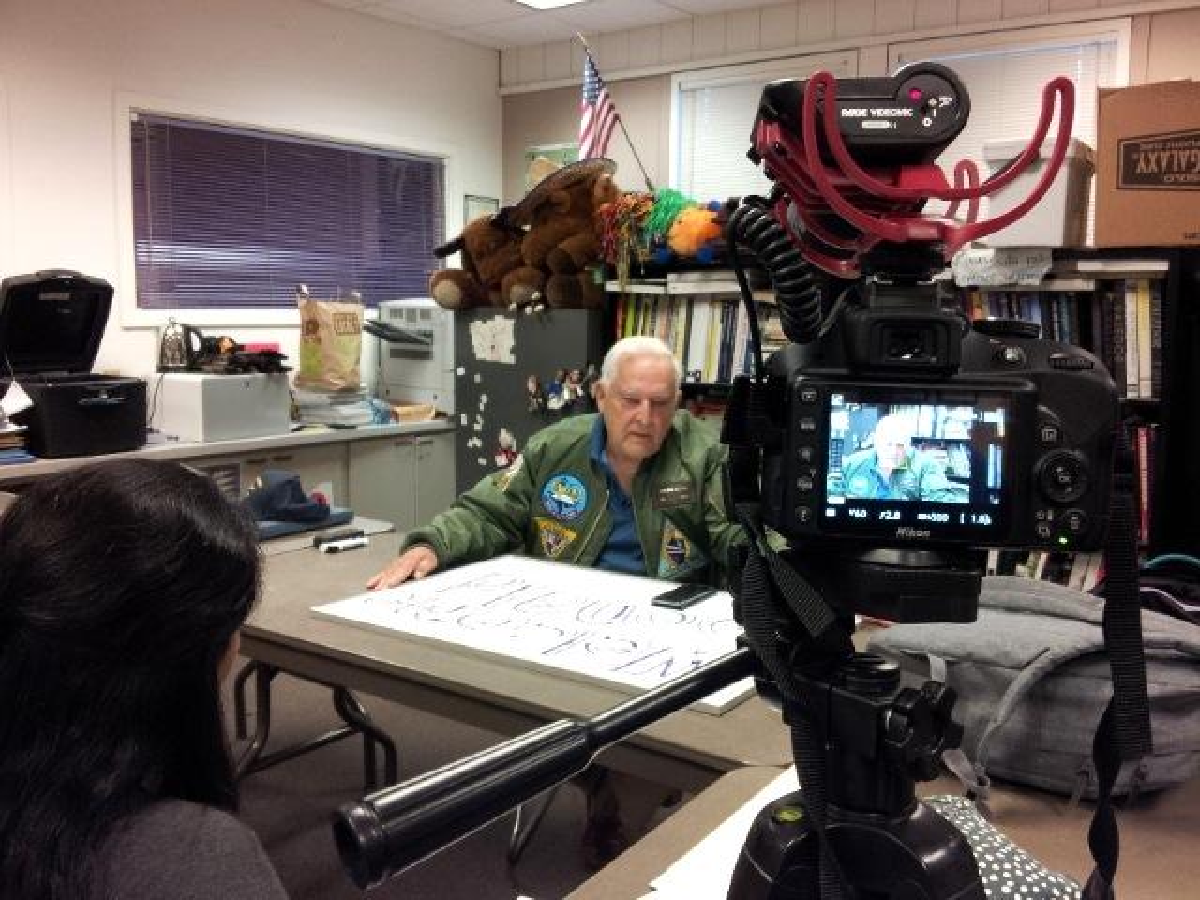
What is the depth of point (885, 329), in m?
0.652
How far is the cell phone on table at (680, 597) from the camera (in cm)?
193.5
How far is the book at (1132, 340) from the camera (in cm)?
303.9
